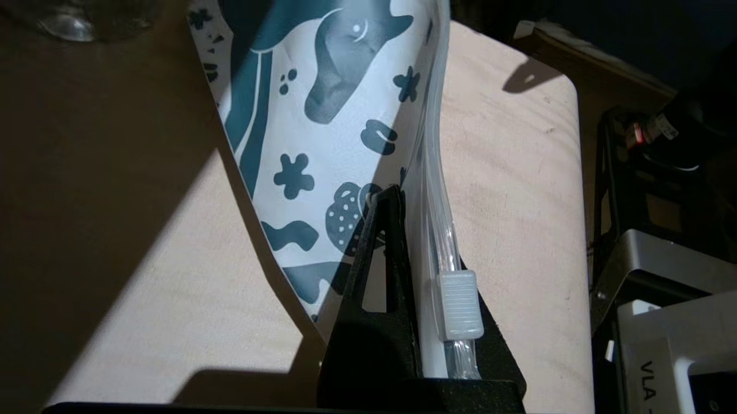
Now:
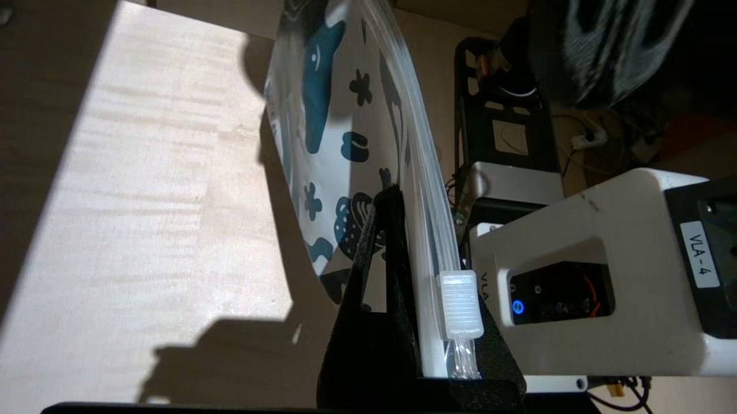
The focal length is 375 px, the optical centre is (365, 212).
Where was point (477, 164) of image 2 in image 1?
[630, 232]
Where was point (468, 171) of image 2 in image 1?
[619, 238]
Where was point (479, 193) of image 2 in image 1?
[633, 265]
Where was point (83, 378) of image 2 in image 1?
[239, 311]
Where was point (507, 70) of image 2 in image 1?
[671, 137]
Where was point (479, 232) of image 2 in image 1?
[635, 310]
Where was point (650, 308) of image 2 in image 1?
out of view
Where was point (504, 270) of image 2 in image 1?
[684, 361]
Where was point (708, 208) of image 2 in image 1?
out of view
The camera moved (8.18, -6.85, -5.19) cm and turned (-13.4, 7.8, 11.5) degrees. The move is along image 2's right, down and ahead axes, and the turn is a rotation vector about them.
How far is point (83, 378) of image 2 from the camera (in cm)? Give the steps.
Match in image 1: (239, 311)
Lens distortion: small
Without the rotation = (239, 311) rotated by (13.4, -7.8, -11.5) degrees = (200, 253)
Parallax in y = 253 - 378 = -125 px
Pixels from centre = 253 - 212 = 41 px
Depth = (focal length * move down - pixels from centre * move ahead) / parallax = (375 * (-6.85) - 41 * (-5.19)) / (-125) = (-2568.75 - (-212.79)) / (-125) = -2355.96 / (-125) = 18.8 cm
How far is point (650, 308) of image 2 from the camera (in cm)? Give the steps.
Match in image 1: out of view, so can't triangulate
Depth: about 24.1 cm
